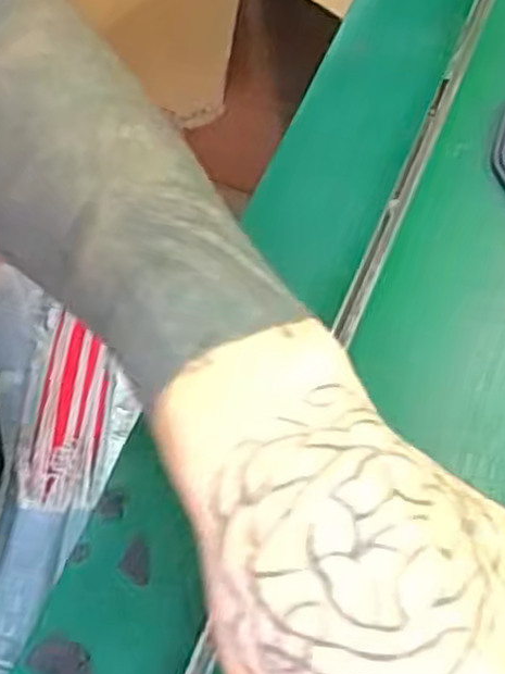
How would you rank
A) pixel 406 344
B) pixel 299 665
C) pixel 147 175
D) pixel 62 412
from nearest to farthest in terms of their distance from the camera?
pixel 299 665, pixel 147 175, pixel 406 344, pixel 62 412

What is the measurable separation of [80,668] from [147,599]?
0.085 feet

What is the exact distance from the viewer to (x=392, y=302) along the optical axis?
1.003ft

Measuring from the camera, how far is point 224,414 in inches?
7.93

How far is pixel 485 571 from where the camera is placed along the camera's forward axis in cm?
20.1

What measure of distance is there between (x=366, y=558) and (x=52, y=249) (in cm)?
12.9

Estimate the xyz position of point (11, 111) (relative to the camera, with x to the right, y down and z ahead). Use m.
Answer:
(-0.075, -0.071, 0.257)

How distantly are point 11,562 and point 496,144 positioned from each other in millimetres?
310

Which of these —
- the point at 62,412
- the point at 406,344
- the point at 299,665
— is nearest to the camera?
the point at 299,665

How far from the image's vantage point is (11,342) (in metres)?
0.454

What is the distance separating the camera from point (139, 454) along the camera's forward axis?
28.4 cm

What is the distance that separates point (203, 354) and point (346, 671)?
0.261 feet

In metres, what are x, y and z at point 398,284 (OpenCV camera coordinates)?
(0.057, -0.020, 0.308)

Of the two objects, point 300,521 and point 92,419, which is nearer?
point 300,521

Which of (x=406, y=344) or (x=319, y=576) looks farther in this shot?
(x=406, y=344)

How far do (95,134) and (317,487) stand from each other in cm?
13.3

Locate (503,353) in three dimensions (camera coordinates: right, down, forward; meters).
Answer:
(0.092, 0.006, 0.289)

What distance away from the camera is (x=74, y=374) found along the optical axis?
0.458 meters

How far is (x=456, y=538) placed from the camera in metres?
0.201

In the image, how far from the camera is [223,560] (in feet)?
0.647

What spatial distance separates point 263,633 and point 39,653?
10.7cm

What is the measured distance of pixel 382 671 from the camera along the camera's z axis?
0.605ft
